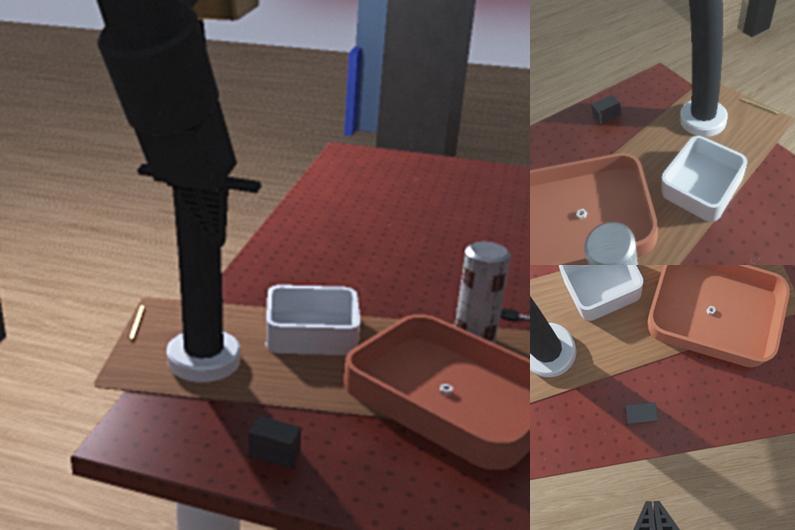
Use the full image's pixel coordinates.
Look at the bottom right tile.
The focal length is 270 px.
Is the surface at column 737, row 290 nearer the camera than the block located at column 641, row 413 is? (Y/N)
N
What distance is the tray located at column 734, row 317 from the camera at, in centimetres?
50.6
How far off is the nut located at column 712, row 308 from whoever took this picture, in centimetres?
49.8
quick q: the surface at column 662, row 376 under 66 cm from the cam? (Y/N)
Y
